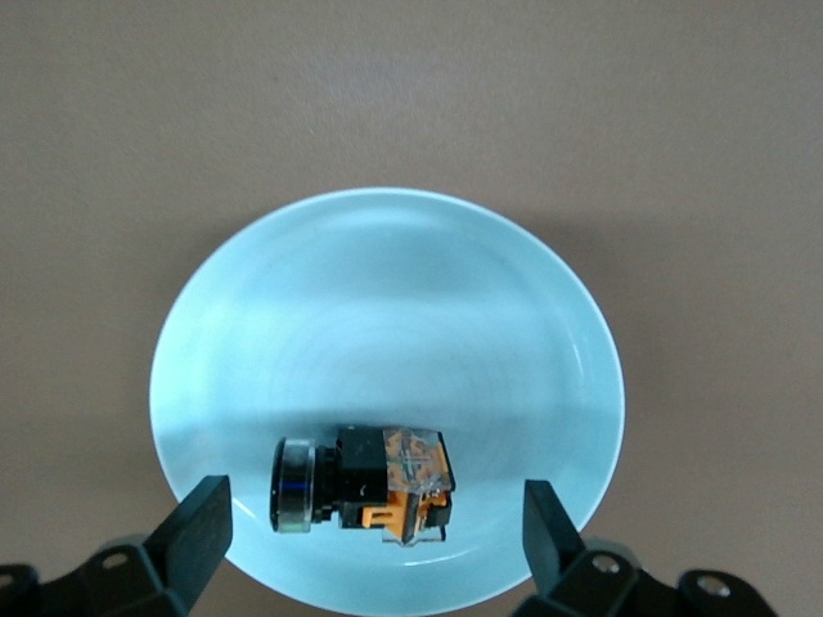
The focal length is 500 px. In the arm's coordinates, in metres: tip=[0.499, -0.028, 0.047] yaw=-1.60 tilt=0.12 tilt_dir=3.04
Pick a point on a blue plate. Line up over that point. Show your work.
Blue plate: at (401, 307)
Going straight down, the gripper lands at: (387, 438)
Gap right in the image ≈ 0.007 m
Gap up in the image ≈ 0.051 m
Image right, in the arm's axes = (cos(yaw), sin(yaw)) = (cos(-1.60), sin(-1.60)) = (-0.029, -1.000)
Image up, in the arm's axes = (-sin(yaw), cos(yaw)) = (1.000, -0.029)
Move = gap right * image right + gap up * image up = 0.007 * (-0.029, -1.000) + 0.051 * (1.000, -0.029) = (0.051, -0.008) m
Target = tip + move = (0.499, -0.028) + (0.051, -0.008) = (0.550, -0.036) m
Distance to move = sqrt(0.051^2 + (-0.008)^2) = 0.052 m
Lined up before moving (within 0.02 m)? 0.052 >= 0.02, so no
